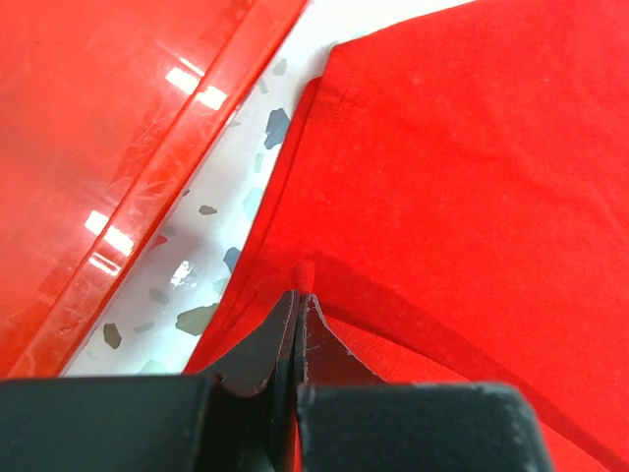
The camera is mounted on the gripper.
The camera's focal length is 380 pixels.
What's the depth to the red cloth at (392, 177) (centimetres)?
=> 20.9 cm
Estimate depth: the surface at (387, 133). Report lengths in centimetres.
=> 20.6 cm
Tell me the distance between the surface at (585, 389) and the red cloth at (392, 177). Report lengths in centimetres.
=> 18.1 cm
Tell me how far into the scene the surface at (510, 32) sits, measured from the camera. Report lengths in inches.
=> 8.2 in
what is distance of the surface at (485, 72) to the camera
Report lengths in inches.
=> 8.3 in
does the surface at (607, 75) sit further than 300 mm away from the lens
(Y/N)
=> N
